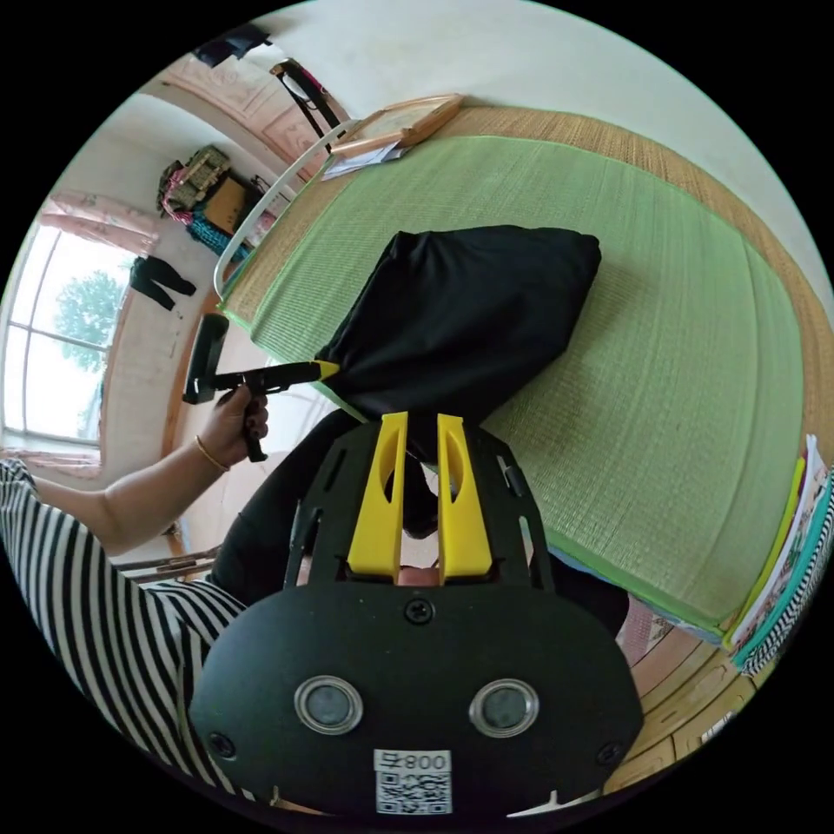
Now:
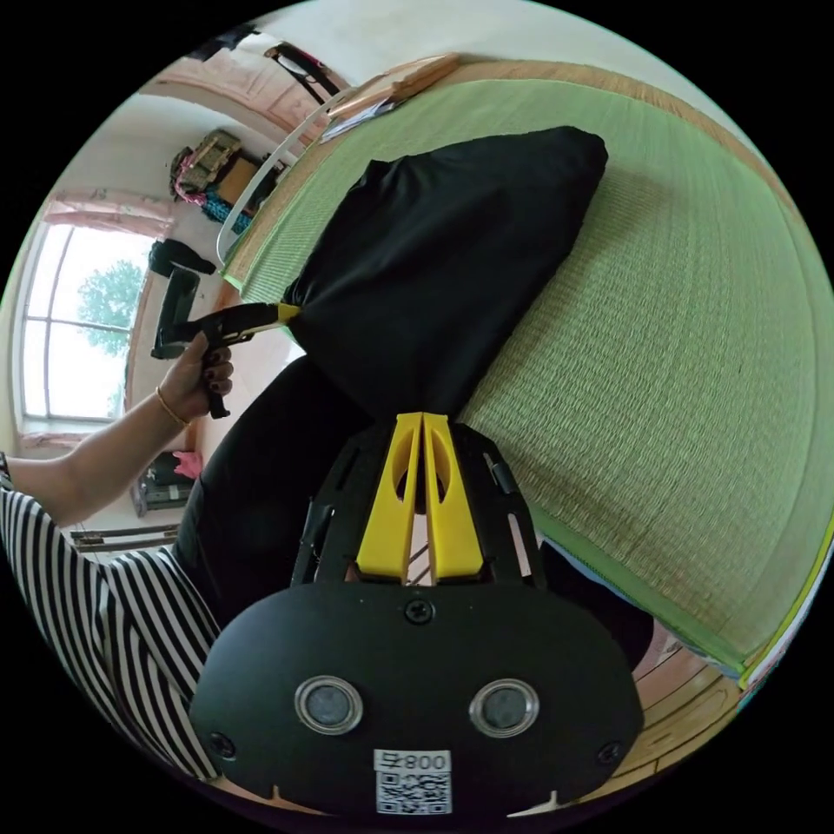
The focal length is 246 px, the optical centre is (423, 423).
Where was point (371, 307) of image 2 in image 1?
[417, 385]
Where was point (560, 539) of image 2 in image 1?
[557, 544]
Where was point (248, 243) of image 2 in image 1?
[250, 280]
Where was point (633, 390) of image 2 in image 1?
[601, 450]
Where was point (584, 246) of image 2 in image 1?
[575, 345]
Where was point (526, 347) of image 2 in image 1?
[534, 423]
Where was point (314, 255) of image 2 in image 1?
[351, 324]
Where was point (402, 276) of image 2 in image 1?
[441, 362]
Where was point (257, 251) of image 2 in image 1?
[263, 291]
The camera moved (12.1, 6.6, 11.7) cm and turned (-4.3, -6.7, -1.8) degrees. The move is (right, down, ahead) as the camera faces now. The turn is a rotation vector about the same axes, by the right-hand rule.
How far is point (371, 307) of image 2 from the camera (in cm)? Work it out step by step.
Match in image 1: (417, 385)
Lens distortion: too large to triangulate
Estimated depth ≈ 33.6 cm
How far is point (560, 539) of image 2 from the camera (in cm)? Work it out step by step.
Match in image 1: (557, 544)
Lens distortion: too large to triangulate
Estimated depth ≈ 22.7 cm
